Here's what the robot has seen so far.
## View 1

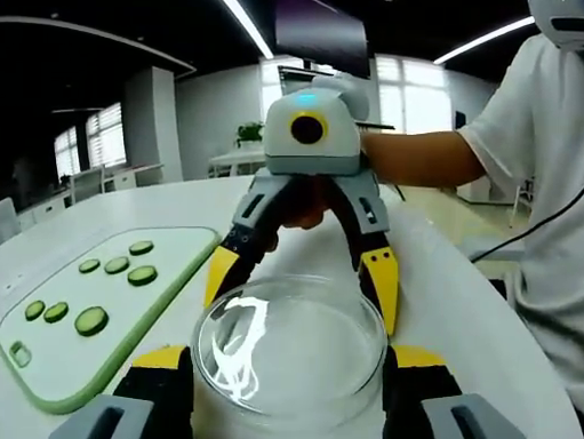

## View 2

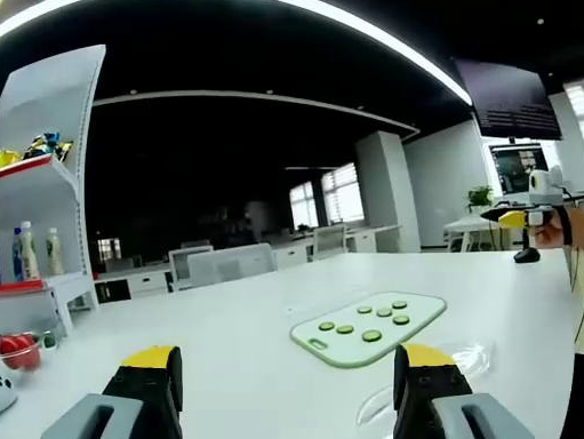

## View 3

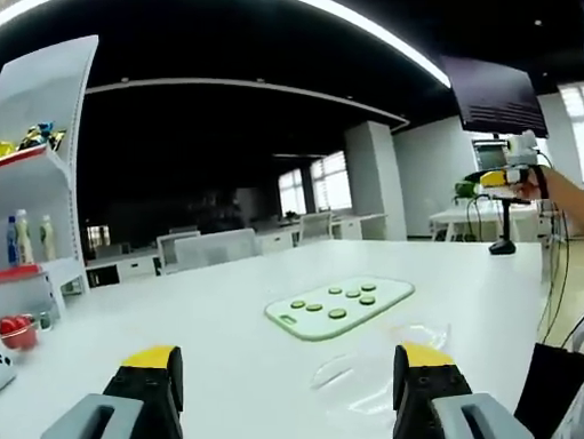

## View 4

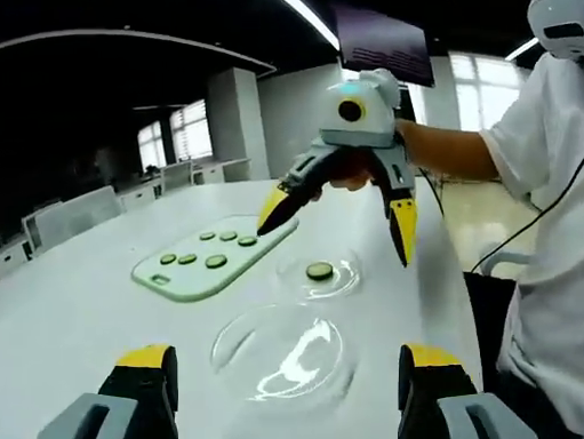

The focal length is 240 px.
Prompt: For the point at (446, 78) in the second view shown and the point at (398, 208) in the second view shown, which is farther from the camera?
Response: the point at (398, 208) in the second view shown

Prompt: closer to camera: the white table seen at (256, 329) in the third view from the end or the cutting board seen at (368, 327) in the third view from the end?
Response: the cutting board

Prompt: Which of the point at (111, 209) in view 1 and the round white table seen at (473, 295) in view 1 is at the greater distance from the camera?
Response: the point at (111, 209) in view 1

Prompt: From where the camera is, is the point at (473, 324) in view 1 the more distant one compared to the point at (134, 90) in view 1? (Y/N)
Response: N

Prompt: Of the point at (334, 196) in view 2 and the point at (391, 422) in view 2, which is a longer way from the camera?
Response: the point at (334, 196) in view 2

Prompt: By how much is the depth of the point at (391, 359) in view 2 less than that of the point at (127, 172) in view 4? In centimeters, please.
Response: 324.2 cm

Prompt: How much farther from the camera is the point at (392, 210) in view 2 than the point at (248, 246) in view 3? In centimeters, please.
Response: 302.6 cm

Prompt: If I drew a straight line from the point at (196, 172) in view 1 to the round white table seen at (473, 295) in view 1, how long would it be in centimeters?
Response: 533.0 cm

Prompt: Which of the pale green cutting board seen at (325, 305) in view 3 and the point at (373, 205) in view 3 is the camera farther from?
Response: the point at (373, 205) in view 3

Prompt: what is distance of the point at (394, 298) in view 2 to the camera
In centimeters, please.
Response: 48.8 cm

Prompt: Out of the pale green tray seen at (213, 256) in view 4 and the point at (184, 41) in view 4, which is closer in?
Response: the pale green tray seen at (213, 256) in view 4

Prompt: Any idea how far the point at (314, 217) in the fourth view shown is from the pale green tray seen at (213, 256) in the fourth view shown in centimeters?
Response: 22.4 cm

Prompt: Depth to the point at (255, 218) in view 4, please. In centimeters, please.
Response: 51.3 cm

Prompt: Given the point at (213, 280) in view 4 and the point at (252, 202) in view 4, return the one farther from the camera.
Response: the point at (252, 202) in view 4

